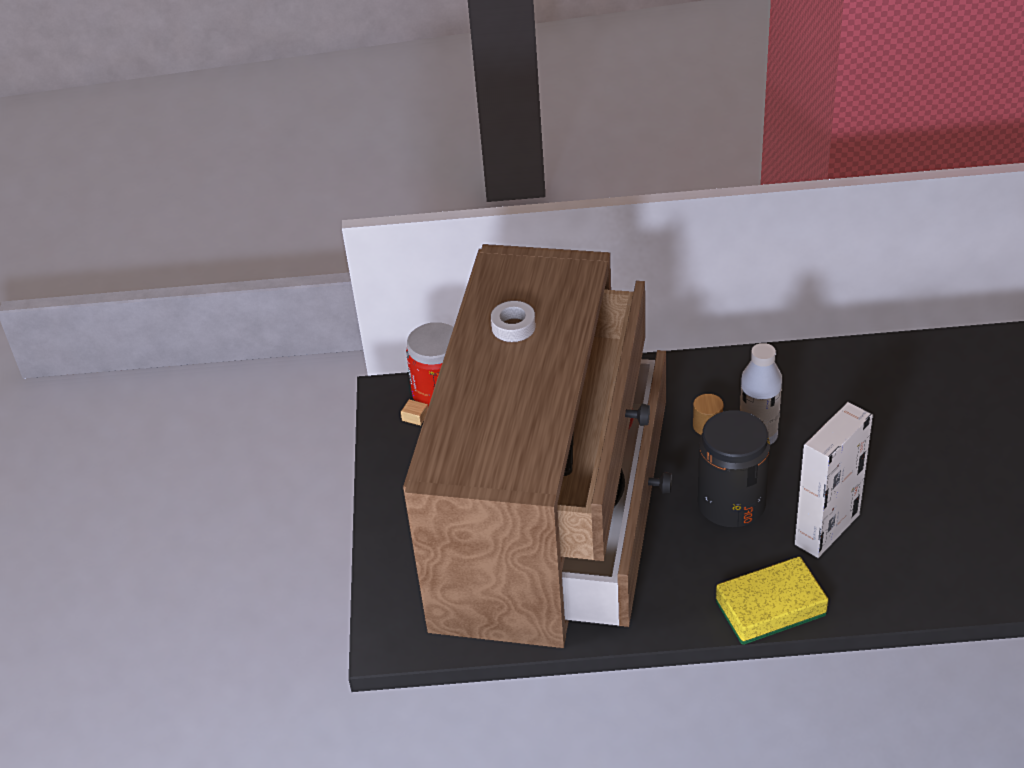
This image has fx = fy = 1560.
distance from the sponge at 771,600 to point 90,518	6 feet
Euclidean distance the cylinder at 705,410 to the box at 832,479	1 foot
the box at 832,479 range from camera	6 feet
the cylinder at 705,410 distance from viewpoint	7 feet
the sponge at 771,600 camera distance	6 feet
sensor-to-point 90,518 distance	11 feet
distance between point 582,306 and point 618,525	1 foot
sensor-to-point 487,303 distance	6 feet
